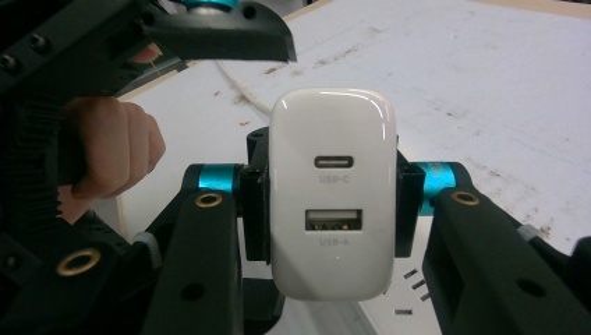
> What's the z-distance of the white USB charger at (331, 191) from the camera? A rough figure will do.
8 centimeters from the camera.
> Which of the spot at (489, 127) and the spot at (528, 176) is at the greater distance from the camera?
The spot at (489, 127) is more distant.
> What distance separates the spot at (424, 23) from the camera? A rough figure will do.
Estimated at 40 centimeters.
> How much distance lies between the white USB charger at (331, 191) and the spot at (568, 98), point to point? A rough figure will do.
Close to 28 centimeters.
